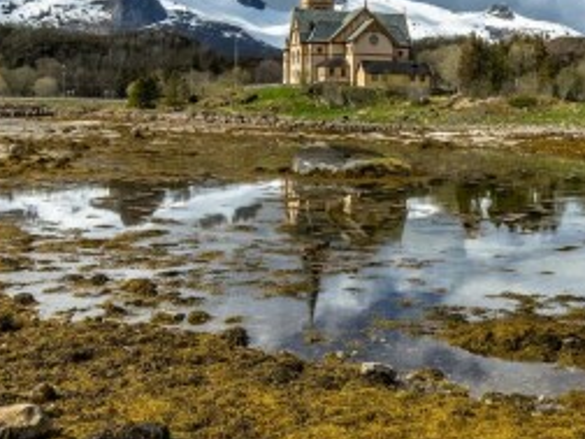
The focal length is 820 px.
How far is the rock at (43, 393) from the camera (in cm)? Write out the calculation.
Opposite edges: (29, 395), (61, 395)
True span ≈ 38.3 cm
Apparent span = 61 - 29 = 32 px
Distance from the camera = focal length × true span / apparent span = 820 × 38.3 / 32 = 981.4 cm
